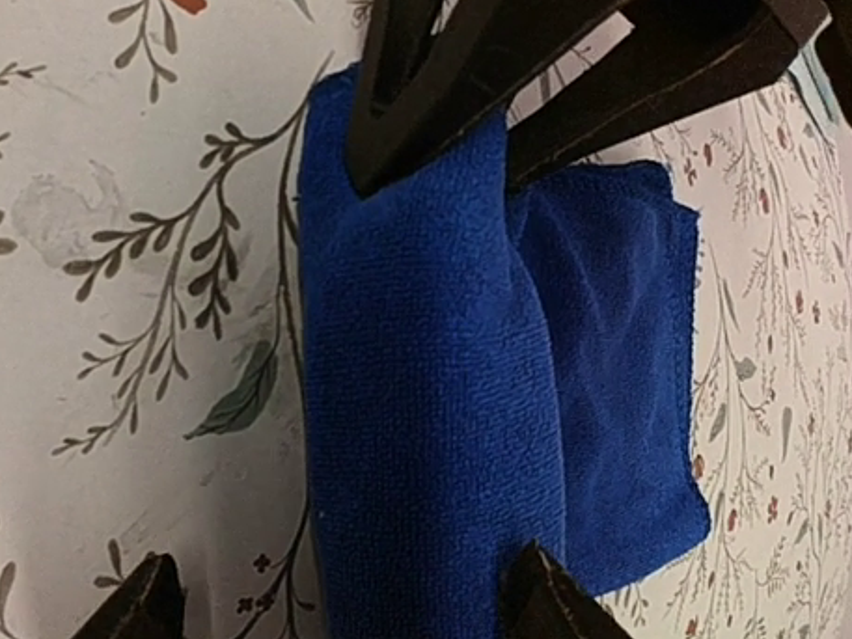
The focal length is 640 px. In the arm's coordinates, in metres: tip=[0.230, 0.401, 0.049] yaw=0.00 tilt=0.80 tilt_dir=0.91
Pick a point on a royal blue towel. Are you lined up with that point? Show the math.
Royal blue towel: at (496, 341)
Where the gripper would land if lowered vertically: (243, 528)
Error right in the image ≈ 0.024 m
Error up in the image ≈ 0.039 m
Image right, in the arm's axes = (cos(yaw), sin(yaw)) = (cos(0.00), sin(0.00)) = (1.000, 0.000)
Image up, in the arm's axes = (-sin(yaw), cos(yaw)) = (0.000, 1.000)
Move = error right * image right + error up * image up = 0.024 * (1.000, 0.000) + 0.039 * (0.000, 1.000) = (0.024, 0.039) m
Target = tip + move = (0.230, 0.401) + (0.024, 0.039) = (0.254, 0.440) m
Distance to move = sqrt(0.024^2 + 0.039^2) = 0.046 m
Lined up (within 0.02 m)? 0.046 >= 0.02, so no
